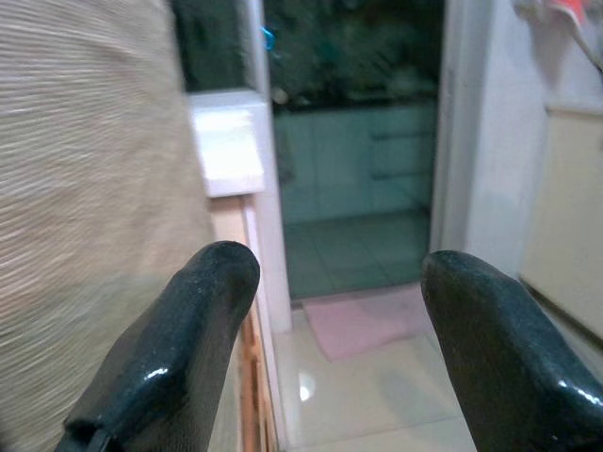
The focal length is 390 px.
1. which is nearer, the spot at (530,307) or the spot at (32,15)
The spot at (530,307).
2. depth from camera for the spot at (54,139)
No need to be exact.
About 12 cm.
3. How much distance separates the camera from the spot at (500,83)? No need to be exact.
About 106 cm.
